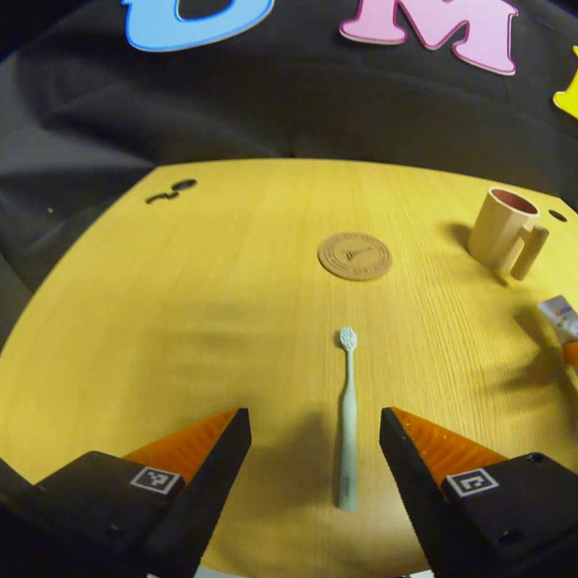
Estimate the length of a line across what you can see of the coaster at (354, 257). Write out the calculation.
Physical size ~ 9.2 cm
Opposite edges: (317, 257), (392, 257)
Apparent size = 392 - 317 = 75 px
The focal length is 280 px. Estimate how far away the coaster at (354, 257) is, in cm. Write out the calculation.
Depth = focal length * physical size / apparent size = 280 * 9.2 / 75 = 34.3 cm
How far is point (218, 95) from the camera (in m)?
0.398
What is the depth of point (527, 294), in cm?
30.0
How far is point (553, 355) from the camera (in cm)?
23.4
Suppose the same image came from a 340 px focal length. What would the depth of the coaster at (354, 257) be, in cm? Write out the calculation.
Depth = focal length * physical size / apparent size = 340 * 9.2 / 75 = 41.7 cm
